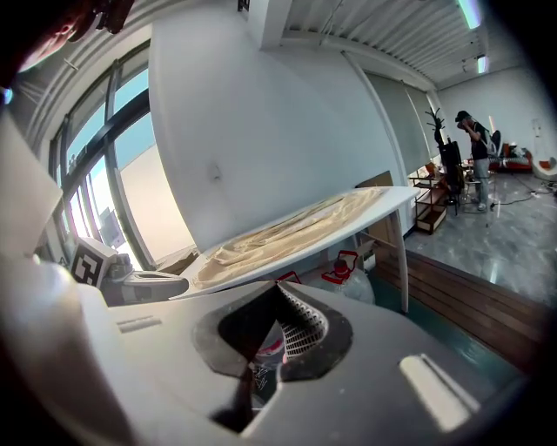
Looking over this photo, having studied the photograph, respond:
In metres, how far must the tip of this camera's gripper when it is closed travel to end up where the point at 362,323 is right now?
0.077

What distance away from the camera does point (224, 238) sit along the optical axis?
970mm

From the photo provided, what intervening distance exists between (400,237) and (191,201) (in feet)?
4.315

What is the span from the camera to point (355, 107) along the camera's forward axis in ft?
3.397

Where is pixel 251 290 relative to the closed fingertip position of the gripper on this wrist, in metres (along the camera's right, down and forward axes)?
(-0.012, -0.002, -0.021)

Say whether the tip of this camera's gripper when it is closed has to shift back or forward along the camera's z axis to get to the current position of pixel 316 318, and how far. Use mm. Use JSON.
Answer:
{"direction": "back", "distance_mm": 50}

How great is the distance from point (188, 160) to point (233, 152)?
1.196 ft

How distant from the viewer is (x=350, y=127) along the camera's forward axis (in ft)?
3.432

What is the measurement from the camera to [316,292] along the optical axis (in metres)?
0.083

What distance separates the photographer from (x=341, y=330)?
4.3 centimetres

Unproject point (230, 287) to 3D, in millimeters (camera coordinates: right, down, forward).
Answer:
(-145, 206, 358)

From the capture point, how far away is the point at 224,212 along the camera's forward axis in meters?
0.949

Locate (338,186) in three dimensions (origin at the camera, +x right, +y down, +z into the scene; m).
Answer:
(0.526, -0.279, 1.082)

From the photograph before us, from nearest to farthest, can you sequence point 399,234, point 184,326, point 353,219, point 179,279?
point 184,326
point 179,279
point 353,219
point 399,234

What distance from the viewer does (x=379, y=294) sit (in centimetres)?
78.3

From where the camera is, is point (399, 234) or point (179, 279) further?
point (399, 234)

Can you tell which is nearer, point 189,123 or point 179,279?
point 179,279

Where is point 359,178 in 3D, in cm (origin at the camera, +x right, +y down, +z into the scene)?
(77.2, -38.7, 111.5)

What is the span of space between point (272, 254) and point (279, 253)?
2.4cm

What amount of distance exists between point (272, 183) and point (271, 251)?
0.689 meters

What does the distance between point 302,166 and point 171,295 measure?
3.507 feet

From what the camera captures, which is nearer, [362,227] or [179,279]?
[179,279]

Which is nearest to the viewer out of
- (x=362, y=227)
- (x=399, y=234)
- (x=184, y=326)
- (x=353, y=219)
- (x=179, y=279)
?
(x=184, y=326)

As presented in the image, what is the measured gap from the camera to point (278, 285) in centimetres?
9.5

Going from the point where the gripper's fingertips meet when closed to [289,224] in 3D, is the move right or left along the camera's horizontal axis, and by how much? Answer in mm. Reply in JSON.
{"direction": "right", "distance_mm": 62}

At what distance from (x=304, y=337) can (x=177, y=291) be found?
20.2 cm

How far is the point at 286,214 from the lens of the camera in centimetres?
101.7
